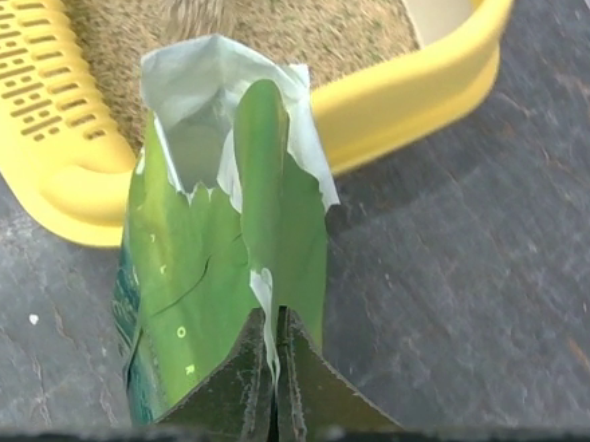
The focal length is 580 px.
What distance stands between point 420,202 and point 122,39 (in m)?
0.274

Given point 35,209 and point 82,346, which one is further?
point 82,346

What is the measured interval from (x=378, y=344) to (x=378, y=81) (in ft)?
0.686

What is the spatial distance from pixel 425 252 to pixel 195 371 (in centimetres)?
31.6

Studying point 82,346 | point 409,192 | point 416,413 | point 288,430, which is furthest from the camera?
point 409,192

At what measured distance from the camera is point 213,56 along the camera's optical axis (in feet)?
0.762

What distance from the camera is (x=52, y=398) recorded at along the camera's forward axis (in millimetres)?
397

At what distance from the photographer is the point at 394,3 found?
509 millimetres

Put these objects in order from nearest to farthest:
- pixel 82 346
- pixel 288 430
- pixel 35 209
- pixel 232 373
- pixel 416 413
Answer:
1. pixel 288 430
2. pixel 232 373
3. pixel 35 209
4. pixel 82 346
5. pixel 416 413

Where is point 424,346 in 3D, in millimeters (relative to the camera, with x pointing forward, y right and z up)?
(454, 102, -99)

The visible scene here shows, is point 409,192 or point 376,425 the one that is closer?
point 376,425

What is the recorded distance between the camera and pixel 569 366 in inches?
18.54

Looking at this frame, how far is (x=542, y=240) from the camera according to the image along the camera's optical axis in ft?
1.620

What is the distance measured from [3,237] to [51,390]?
0.117 meters

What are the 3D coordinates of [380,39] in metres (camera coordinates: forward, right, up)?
(0.498, 0.072, 0.153)

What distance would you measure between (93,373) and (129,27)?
27.1 centimetres

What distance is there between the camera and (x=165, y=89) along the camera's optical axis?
228 mm

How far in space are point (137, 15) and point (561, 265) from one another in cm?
40.7

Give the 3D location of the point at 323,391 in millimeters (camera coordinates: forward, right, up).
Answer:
(91, 5, -27)

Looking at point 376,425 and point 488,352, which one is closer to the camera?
point 376,425

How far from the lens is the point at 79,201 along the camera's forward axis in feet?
1.099

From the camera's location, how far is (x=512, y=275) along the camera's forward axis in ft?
1.580

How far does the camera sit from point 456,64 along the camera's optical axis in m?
0.362
